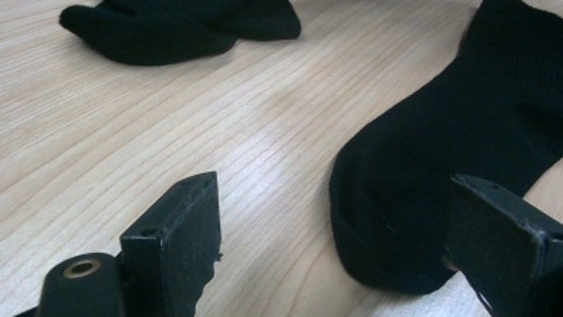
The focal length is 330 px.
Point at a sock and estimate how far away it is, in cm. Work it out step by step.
Location: (144, 32)
Edge pixels: (74, 32), (299, 32)
Size in pixels = 299 - 74 = 225 px
True size ≈ 12.0 cm
Distance = focal length * true size / size in pixels = 330 * 12.0 / 225 = 17.6 cm
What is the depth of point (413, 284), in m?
0.123
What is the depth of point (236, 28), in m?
0.191
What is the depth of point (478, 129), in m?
0.181
